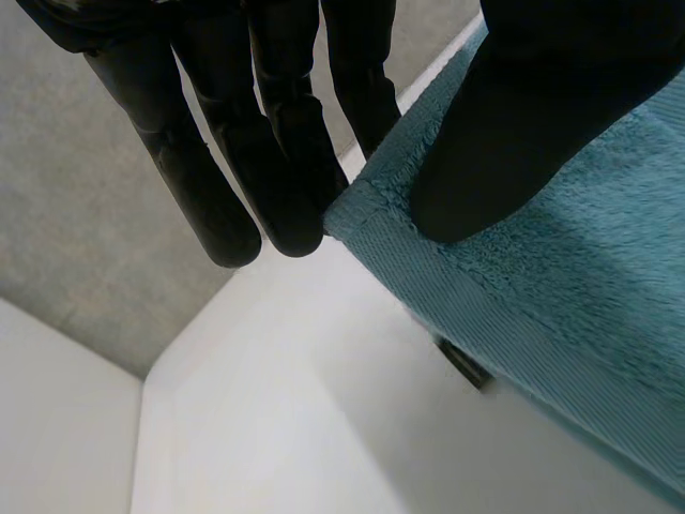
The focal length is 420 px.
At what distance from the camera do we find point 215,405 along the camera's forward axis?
414mm

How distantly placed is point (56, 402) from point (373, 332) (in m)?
0.388

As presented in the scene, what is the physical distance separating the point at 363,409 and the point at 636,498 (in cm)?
15.2

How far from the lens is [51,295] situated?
0.576m

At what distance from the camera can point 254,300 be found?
0.529 m

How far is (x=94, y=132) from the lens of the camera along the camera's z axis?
545mm

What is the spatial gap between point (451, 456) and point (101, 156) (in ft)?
1.849

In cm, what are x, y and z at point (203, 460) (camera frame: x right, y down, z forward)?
(-12.2, 17.5, 36.4)

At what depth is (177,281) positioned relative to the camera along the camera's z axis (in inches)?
24.94

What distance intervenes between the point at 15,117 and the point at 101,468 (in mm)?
427

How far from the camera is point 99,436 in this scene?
18.44 inches

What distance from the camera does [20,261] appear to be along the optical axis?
552mm

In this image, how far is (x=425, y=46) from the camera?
682 millimetres

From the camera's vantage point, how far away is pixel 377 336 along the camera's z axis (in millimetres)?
310

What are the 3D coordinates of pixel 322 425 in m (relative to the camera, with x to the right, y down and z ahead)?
(-0.014, 0.113, 0.287)

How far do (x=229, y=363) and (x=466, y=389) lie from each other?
0.299 metres

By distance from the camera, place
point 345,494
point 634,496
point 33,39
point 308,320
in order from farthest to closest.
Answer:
point 33,39 → point 308,320 → point 345,494 → point 634,496

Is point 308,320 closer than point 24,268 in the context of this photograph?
Yes

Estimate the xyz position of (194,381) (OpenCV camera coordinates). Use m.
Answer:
(-0.175, 0.142, 0.491)

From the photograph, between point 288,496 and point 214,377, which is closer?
point 288,496

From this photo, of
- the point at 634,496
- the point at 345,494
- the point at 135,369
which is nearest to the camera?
the point at 634,496

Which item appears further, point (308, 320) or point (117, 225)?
point (117, 225)

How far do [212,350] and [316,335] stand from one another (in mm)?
201
